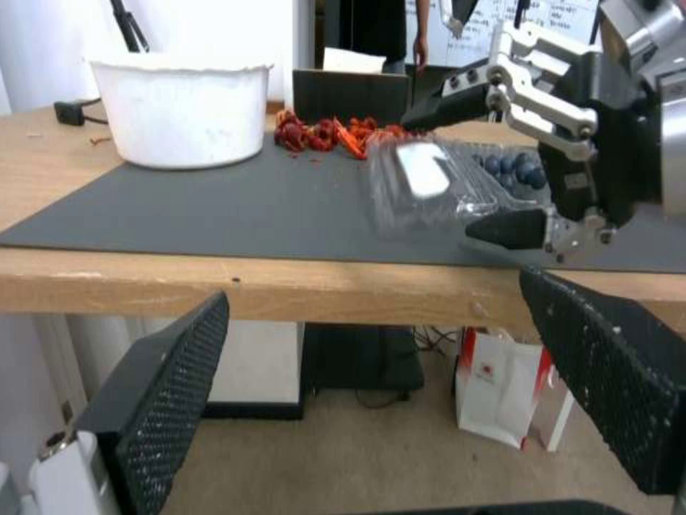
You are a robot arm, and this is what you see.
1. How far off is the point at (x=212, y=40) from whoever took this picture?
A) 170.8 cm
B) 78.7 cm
B
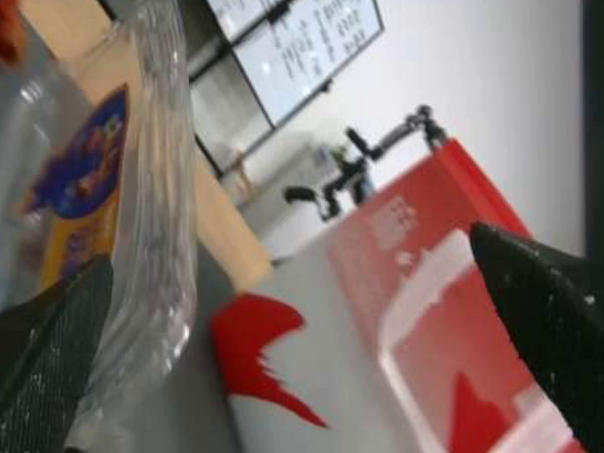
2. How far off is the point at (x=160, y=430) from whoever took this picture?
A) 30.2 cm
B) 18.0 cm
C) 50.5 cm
A
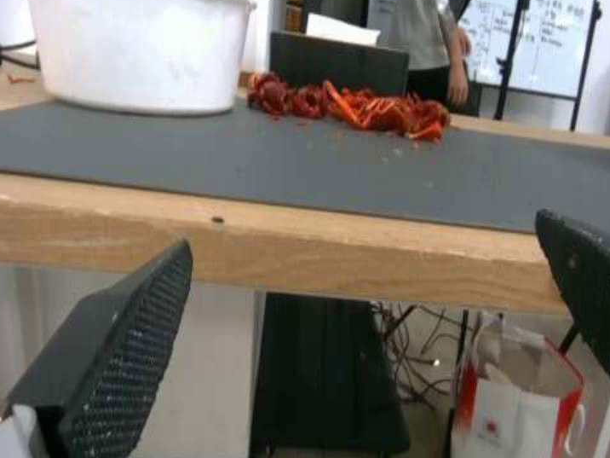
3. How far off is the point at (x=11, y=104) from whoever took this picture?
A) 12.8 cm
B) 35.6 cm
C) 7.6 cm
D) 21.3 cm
B
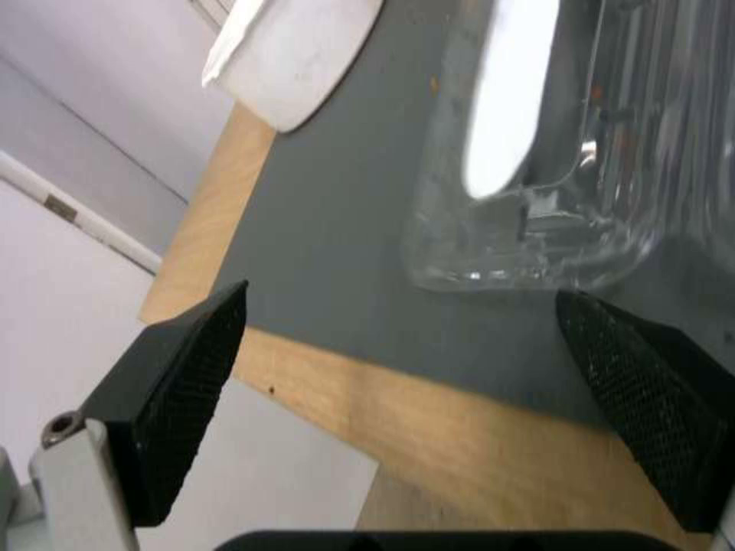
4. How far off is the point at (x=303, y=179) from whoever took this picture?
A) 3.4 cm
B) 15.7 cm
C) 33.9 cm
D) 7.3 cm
C
